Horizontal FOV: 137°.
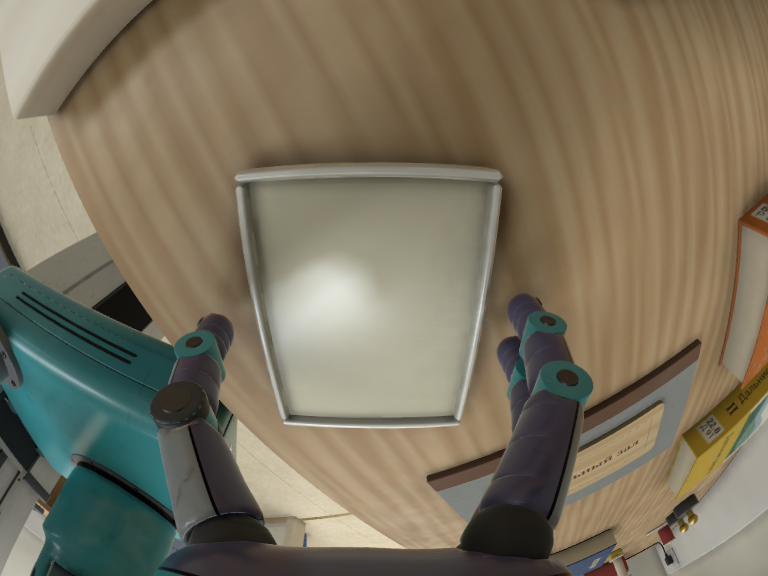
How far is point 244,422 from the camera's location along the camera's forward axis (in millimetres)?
166

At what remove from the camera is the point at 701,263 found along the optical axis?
125 mm

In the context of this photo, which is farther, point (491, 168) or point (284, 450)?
point (284, 450)

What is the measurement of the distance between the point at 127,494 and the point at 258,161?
0.30 metres

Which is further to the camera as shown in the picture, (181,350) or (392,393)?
(392,393)

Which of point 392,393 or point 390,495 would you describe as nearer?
point 392,393

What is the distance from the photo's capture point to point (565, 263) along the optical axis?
125 millimetres

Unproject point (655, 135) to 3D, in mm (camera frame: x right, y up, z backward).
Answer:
(123, 69, -97)

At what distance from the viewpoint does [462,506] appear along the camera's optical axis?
207 millimetres

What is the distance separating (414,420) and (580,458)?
0.14 metres

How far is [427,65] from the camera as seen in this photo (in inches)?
3.60

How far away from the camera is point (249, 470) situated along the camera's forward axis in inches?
63.56

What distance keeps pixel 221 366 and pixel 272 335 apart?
0.101 ft

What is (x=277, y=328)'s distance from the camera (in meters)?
0.13

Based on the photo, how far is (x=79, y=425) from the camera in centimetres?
15.2

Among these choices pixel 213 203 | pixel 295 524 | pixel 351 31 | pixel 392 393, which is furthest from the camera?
pixel 295 524

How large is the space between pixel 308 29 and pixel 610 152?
127 mm

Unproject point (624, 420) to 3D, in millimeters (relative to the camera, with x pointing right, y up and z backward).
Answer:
(172, -95, -171)

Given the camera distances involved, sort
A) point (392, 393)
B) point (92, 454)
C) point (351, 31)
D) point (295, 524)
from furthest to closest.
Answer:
point (295, 524), point (92, 454), point (392, 393), point (351, 31)

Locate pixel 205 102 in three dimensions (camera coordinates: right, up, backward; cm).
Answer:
(-6.7, 6.9, -9.3)

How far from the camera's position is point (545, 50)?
8.6cm

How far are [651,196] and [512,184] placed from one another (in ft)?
0.25

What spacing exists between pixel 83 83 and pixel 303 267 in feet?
0.48
